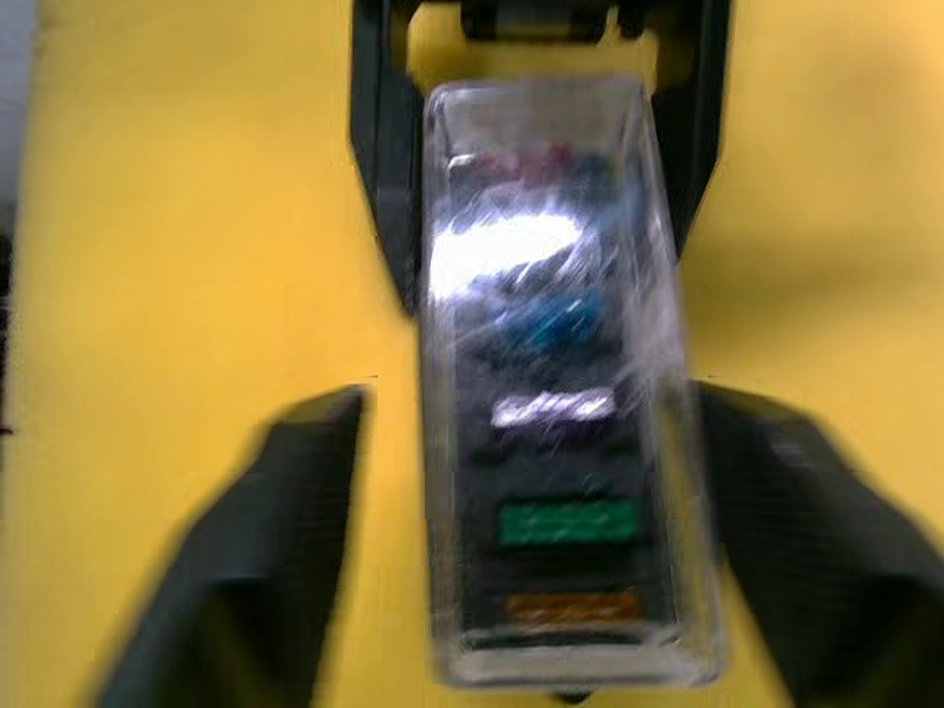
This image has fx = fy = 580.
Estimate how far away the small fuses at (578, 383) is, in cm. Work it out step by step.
Physical size ≈ 4.4 cm
Opposite edges: (424, 391), (686, 379)
Size in pixels = √((686 − 424)² + (391 − 379)²) = 262 px
Distance = focal length × physical size / size in pixels = 580 × 4.4 / 262 = 9.7 cm
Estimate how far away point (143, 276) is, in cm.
13.8
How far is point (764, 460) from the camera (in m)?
0.077
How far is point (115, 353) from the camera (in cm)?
13.3
